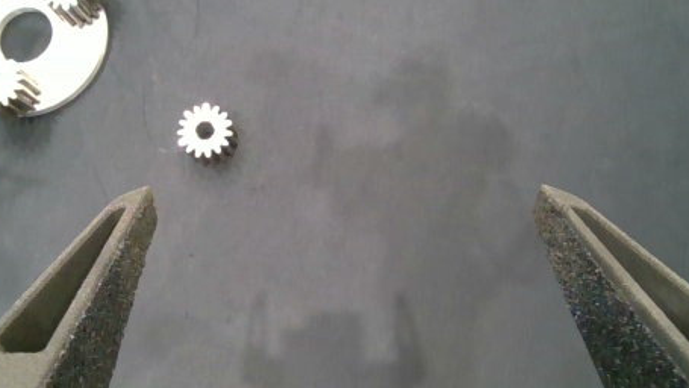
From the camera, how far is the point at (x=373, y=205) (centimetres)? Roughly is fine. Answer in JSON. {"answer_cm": 39}
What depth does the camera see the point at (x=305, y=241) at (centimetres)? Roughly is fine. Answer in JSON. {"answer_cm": 38}
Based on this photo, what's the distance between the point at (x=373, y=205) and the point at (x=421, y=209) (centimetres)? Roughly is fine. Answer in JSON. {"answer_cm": 4}
